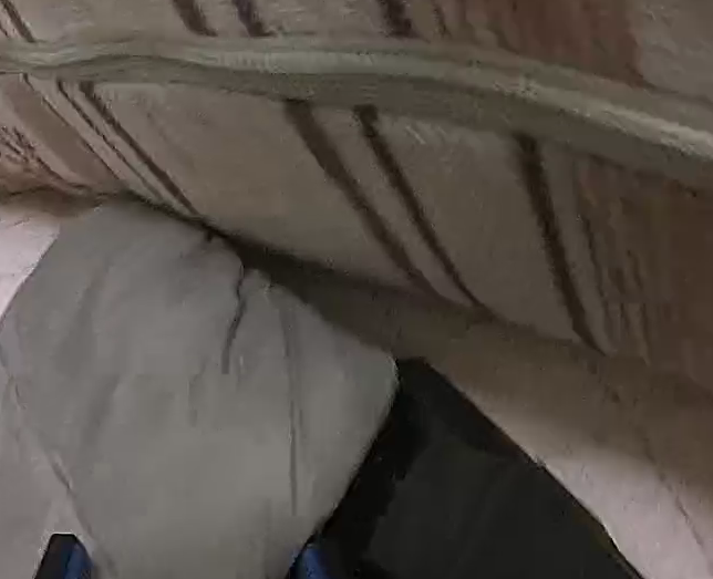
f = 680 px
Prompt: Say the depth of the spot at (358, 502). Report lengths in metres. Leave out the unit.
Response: 0.130

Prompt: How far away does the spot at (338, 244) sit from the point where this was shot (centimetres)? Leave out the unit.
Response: 13.2

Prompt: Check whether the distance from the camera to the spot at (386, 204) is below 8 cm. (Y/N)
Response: N.

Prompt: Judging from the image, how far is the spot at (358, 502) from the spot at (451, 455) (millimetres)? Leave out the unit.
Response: 21

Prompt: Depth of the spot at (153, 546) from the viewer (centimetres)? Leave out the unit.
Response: 11.8

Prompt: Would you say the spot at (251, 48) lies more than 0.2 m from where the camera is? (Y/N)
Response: N.

